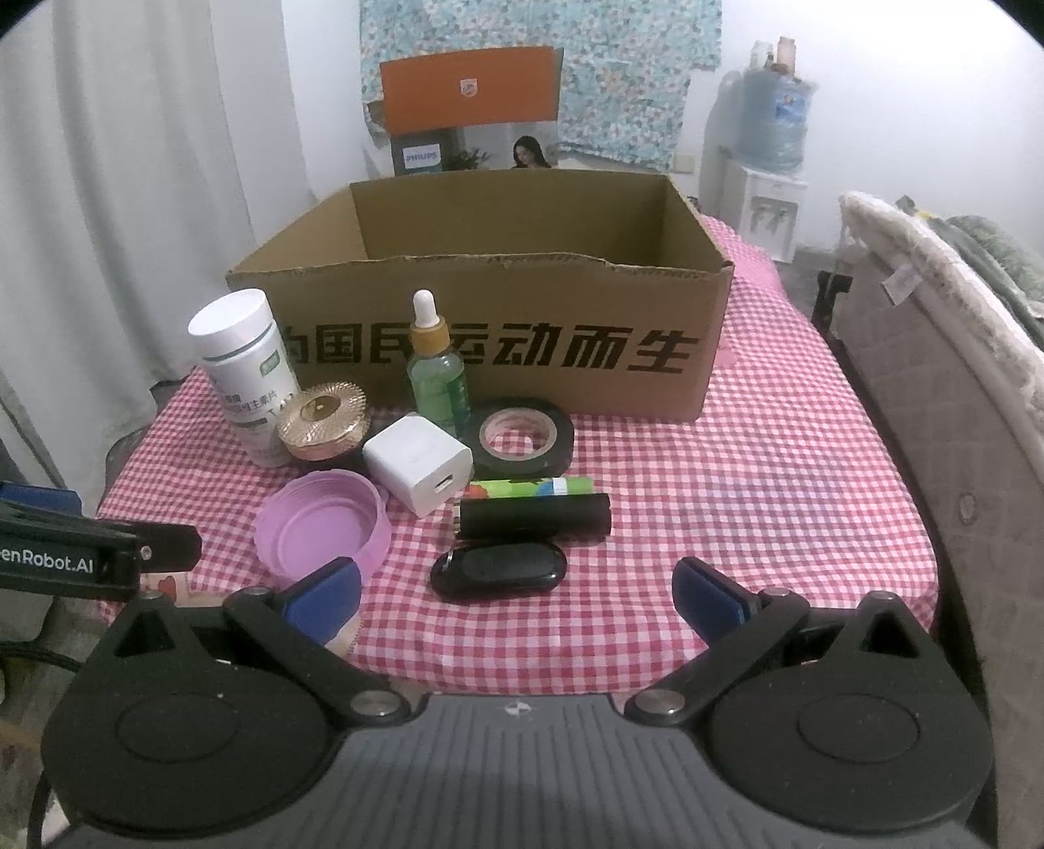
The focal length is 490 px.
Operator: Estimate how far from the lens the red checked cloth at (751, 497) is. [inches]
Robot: 10 in.
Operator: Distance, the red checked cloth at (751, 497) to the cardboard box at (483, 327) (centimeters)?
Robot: 18 cm.
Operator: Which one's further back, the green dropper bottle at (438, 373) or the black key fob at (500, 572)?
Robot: The green dropper bottle.
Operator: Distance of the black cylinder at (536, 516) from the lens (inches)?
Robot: 9 in.
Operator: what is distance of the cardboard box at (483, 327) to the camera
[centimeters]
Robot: 26 cm.
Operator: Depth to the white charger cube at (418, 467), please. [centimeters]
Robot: 24 cm.
